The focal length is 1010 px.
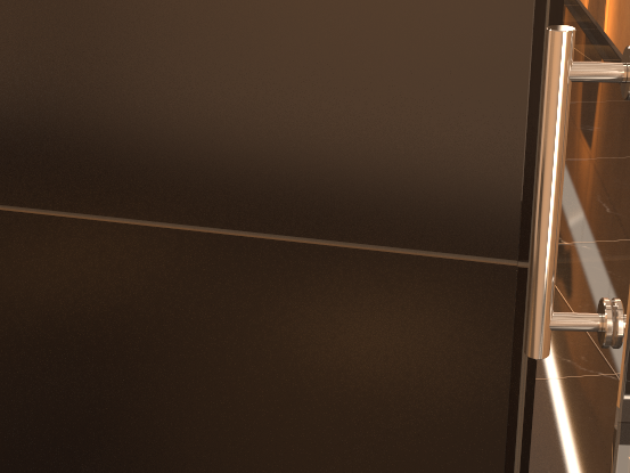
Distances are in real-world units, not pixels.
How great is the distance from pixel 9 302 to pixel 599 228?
1.50m

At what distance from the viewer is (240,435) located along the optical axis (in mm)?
2141

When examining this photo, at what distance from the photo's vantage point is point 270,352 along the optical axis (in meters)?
2.04

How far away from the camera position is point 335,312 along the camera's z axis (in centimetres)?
196

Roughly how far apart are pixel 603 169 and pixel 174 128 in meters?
1.07

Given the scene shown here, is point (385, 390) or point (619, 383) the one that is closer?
point (619, 383)

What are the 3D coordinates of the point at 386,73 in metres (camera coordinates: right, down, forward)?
(0.12, -0.28, 1.74)

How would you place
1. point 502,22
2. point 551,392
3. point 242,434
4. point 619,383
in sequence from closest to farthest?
point 619,383, point 551,392, point 502,22, point 242,434

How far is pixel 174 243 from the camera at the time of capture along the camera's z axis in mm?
2001

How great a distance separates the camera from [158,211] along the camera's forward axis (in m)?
1.98

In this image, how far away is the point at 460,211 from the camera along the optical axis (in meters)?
1.80

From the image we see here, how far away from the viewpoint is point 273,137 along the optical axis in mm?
1850

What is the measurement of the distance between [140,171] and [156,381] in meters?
0.46

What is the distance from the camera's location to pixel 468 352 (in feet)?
6.27

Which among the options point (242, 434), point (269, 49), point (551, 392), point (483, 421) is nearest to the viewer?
point (551, 392)

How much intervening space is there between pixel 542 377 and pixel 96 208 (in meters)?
0.99

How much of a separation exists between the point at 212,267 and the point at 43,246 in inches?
14.4

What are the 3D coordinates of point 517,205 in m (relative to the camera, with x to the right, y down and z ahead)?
(0.36, -0.05, 1.77)

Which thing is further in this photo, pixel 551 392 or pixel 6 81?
pixel 6 81

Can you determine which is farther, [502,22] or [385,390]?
[385,390]

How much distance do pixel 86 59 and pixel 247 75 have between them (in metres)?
0.32

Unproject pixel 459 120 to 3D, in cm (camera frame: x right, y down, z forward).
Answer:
(25, -20, 174)

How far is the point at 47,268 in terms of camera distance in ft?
6.93
